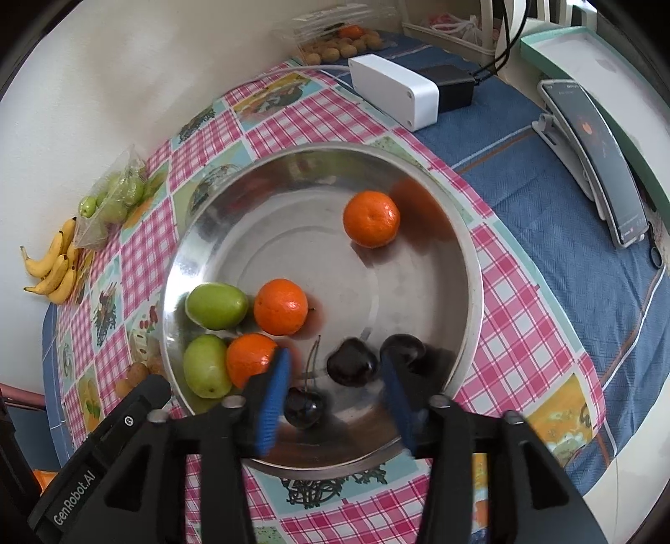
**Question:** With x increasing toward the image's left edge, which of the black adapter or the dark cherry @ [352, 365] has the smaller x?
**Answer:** the black adapter

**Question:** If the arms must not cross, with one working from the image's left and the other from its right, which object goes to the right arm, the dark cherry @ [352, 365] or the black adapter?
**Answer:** the black adapter

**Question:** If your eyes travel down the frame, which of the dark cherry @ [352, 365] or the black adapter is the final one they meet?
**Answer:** the dark cherry

